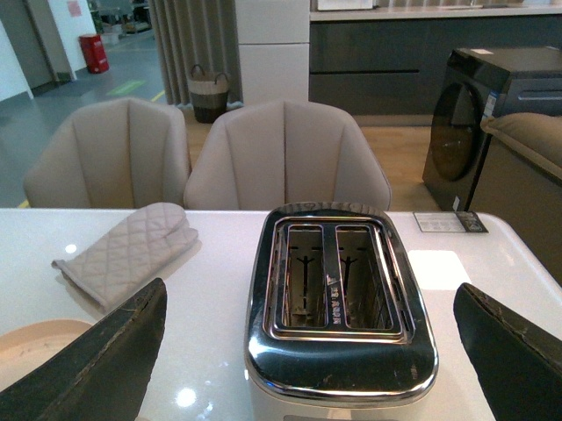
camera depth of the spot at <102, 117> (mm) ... 941
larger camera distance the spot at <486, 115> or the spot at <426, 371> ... spot at <486, 115>
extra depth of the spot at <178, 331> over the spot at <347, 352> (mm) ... 247
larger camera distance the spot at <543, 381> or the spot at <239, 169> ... spot at <239, 169>
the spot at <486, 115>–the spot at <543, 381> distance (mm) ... 1816
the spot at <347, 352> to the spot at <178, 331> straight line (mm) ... 324
